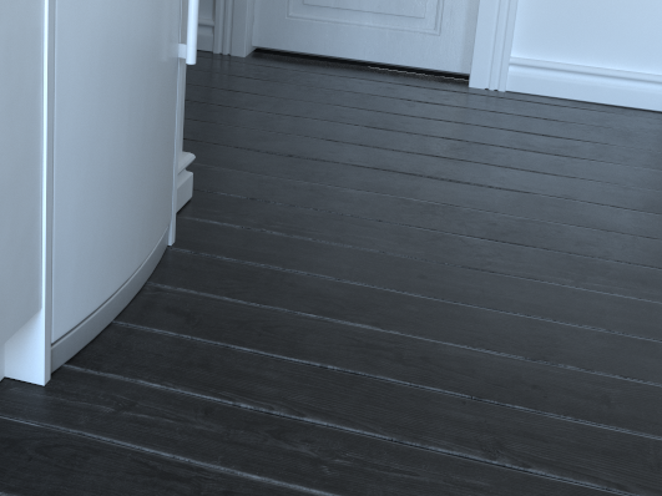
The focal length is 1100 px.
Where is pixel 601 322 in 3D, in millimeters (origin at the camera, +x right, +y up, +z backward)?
(524, -138, -2250)

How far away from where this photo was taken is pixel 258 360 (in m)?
1.98

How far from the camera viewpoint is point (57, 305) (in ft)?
5.98

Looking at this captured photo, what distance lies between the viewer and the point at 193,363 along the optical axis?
1950 millimetres

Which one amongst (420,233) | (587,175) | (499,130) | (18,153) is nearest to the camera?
(18,153)

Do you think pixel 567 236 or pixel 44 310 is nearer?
pixel 44 310

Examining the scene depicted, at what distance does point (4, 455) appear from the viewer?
1.66 m

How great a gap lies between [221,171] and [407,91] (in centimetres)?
104

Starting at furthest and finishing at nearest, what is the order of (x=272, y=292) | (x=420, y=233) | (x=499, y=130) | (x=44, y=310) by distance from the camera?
(x=499, y=130)
(x=420, y=233)
(x=272, y=292)
(x=44, y=310)

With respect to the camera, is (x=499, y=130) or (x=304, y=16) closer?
(x=499, y=130)

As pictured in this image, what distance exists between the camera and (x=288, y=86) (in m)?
3.59

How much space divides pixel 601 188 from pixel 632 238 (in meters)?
0.32

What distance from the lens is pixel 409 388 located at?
1.95 metres

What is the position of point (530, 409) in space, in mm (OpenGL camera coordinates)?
(329, -263, -1932)

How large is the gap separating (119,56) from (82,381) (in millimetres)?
551

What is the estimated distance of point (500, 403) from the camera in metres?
1.94

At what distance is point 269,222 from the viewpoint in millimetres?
2544

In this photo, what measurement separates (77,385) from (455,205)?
1.21m

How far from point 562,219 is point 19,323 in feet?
4.82

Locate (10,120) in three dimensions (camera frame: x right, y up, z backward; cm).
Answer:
(-46, 18, -154)

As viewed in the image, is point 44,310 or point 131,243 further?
point 131,243

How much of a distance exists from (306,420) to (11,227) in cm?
57

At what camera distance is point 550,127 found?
3.40 meters
